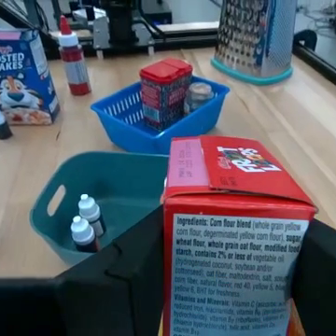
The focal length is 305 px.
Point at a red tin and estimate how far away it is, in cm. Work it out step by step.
Position in the image: (165, 89)
Endpoints: (141, 95), (187, 93)
Apparent size = √((187 − 141)² + (95 − 93)²) = 46 px
Physical size ≈ 6.1 cm
Distance = focal length × physical size / apparent size = 305 × 6.1 / 46 = 40.4 cm
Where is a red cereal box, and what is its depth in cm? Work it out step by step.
Position in the image: (234, 215)
Endpoints: (164, 235), (302, 238)
Apparent size = √((302 − 164)² + (238 − 235)²) = 138 px
Physical size ≈ 3.8 cm
Distance = focal length × physical size / apparent size = 305 × 3.8 / 138 = 8.4 cm
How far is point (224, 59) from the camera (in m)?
0.584
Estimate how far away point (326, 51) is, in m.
3.056
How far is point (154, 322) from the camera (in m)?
0.080
